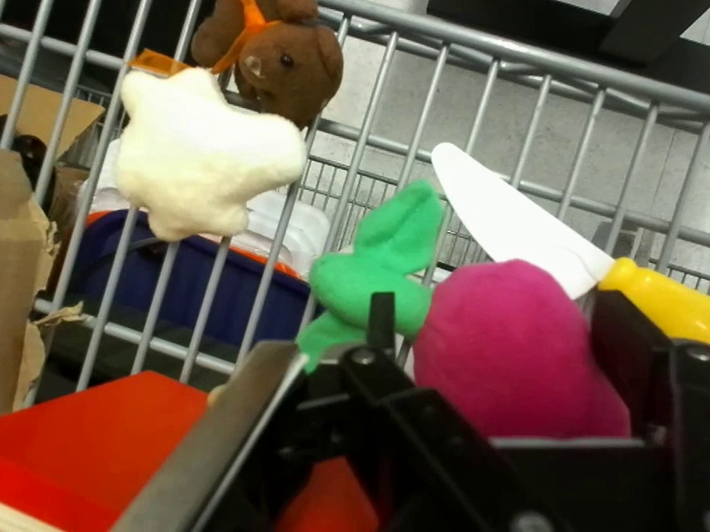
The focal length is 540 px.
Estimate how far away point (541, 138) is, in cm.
91.7
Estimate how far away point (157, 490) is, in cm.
8.4
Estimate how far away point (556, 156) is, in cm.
91.5
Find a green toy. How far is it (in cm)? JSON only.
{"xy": [396, 239], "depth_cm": 19.6}
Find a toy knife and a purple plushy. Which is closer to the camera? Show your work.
Toy knife: pixel (514, 230), depth ~ 19.8 cm
Purple plushy: pixel (504, 359), depth ~ 16.8 cm
Comparison: 16.8 < 19.8
Closer: purple plushy
